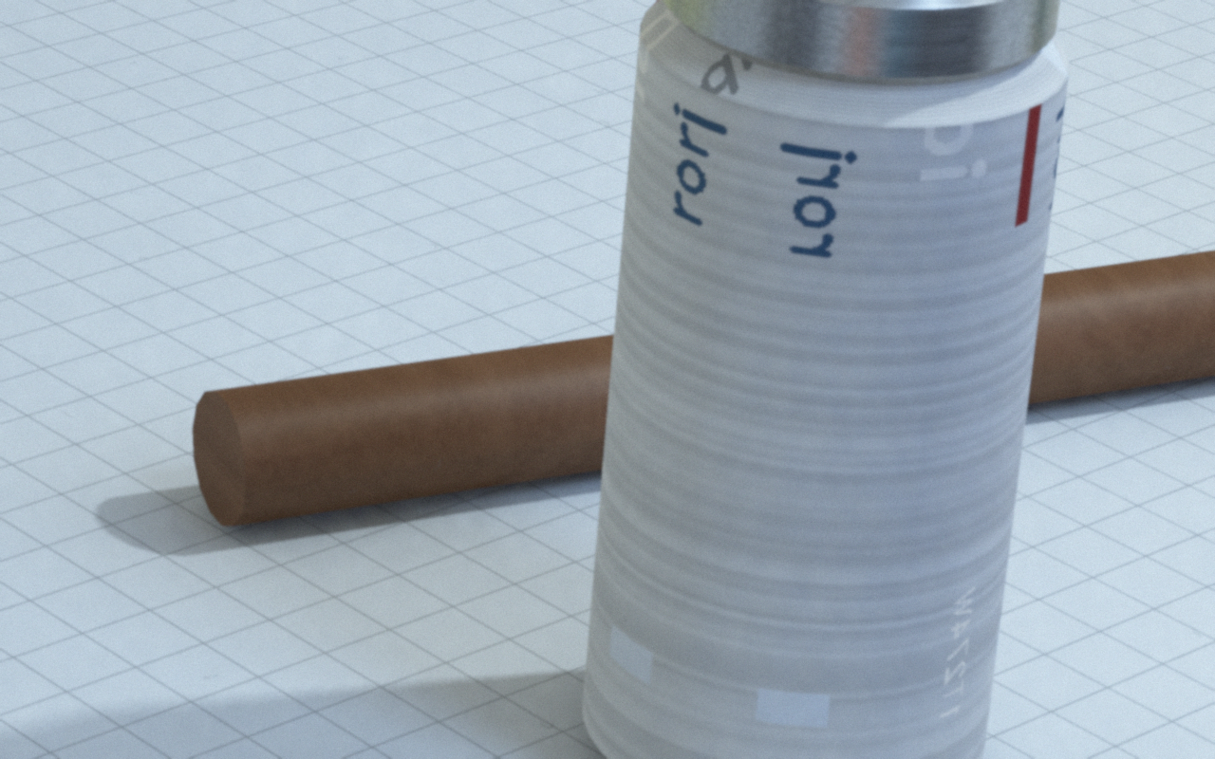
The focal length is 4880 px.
Need depth of the point at <1042, 347> from the camera. I need it in m. Answer in JSON.
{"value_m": 0.935}
From the camera, how far is the point at <632, 596>? I need it in m. Answer in JSON.
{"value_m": 0.785}
Estimate the distance that separates the point at <531, 430> and the point at <701, 414>. I need it in m. Answer in JSON.
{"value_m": 0.129}
How much distance separates the camera from the point at <531, 430>? I need it in m. Answer in JSON.
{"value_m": 0.888}
